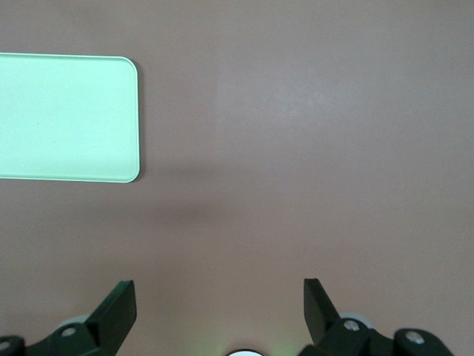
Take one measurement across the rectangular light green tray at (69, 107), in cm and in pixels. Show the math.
True size ≈ 26.5 cm
Edges: (69, 55), (69, 179)
Size in the image = 179 - 55 = 124 px
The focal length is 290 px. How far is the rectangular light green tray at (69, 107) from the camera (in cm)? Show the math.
Depth = focal length * true size / size in the image = 290 * 26.5 / 124 = 62.0 cm
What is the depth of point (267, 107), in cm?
61.0
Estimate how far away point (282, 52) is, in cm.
58.8
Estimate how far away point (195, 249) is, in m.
0.670
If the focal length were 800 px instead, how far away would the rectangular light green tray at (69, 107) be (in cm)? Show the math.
Depth = focal length * true size / size in the image = 800 * 26.5 / 124 = 171.0 cm
